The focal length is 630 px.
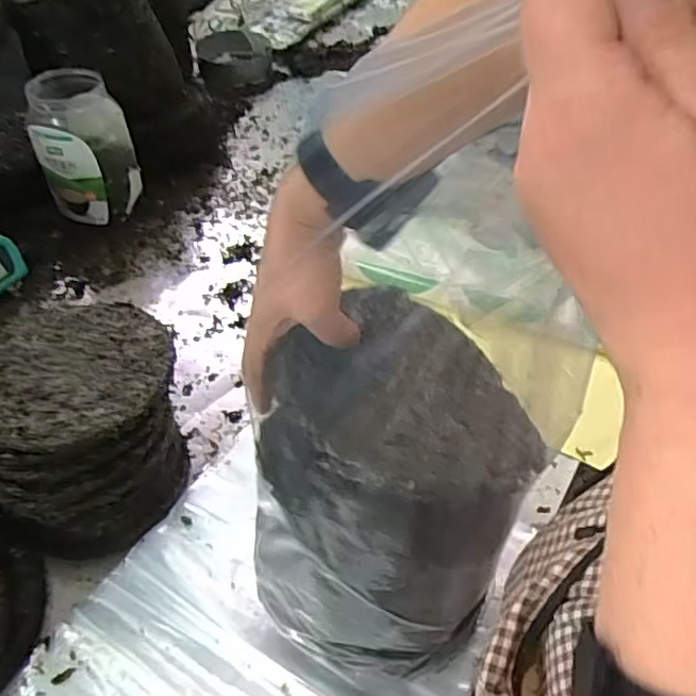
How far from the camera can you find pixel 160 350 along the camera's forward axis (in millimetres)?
650

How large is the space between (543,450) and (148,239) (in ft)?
2.51

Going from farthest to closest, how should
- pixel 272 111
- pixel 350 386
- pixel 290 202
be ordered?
pixel 272 111 > pixel 350 386 > pixel 290 202

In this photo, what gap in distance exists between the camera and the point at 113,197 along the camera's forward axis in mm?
1005

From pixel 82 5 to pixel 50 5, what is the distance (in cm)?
4.4

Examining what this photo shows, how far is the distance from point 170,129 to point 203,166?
3.25 inches

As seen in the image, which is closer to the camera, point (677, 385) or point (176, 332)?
point (677, 385)

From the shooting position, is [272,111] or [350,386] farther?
[272,111]

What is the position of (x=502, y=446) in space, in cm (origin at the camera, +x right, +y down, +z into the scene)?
(10.9, 7.0, 44.9)

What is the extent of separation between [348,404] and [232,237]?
0.66 metres

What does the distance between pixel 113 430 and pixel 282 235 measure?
0.29 metres

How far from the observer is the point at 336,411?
1.358 ft

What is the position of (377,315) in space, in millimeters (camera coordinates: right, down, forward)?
(23, -25, 498)

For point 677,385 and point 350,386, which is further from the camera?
point 350,386

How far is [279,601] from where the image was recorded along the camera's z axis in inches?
20.00

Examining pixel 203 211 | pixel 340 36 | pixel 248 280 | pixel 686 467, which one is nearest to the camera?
pixel 686 467

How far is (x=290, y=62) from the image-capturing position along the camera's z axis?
1.45 m

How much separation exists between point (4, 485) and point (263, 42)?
1197mm

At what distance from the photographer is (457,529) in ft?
1.30

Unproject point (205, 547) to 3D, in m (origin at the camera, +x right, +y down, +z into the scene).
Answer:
(-0.149, 0.209, 0.665)

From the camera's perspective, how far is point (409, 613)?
1.482 ft

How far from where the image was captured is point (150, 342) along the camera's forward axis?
65.7 centimetres

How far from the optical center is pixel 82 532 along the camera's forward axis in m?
0.65
